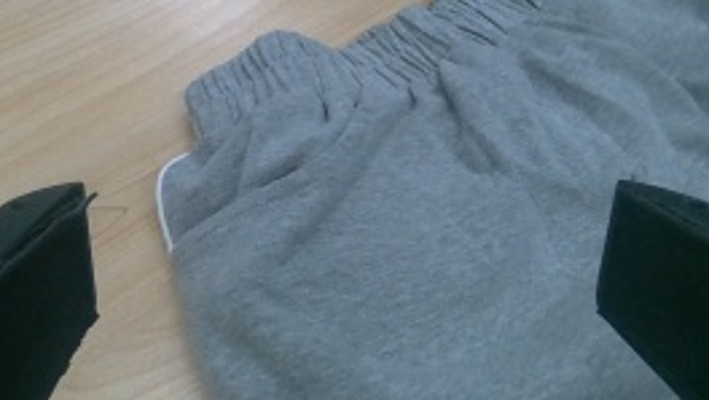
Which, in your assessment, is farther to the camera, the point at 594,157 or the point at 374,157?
the point at 594,157

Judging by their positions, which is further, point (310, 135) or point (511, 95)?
point (511, 95)

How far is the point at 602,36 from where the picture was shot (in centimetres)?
30.4

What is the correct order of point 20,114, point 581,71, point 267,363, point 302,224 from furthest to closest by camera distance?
1. point 581,71
2. point 20,114
3. point 302,224
4. point 267,363

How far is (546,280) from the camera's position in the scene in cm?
24.4

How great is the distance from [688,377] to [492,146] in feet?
0.581

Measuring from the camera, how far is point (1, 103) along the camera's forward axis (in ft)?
0.839

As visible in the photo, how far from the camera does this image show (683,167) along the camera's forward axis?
29.2 centimetres

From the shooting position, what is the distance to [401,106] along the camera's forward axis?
0.257 metres

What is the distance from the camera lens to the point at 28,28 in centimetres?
28.5

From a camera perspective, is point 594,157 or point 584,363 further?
point 594,157

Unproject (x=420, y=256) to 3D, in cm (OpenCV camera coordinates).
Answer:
(2.3, 2.1, 22.2)

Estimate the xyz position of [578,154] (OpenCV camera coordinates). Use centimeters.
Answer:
(9.8, -2.1, 27.0)

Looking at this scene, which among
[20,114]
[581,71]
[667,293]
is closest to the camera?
[667,293]

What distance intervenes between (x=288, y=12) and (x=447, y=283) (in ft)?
0.596

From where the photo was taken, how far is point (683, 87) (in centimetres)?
30.6

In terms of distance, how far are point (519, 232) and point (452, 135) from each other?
5.0 centimetres

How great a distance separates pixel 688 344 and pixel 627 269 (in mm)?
14

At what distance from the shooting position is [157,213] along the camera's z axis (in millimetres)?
237

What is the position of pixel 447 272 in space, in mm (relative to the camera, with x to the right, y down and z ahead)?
(33, 26, 220)

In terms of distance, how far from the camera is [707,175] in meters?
0.291

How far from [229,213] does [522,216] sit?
4.67 inches

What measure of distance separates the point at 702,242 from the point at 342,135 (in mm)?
162
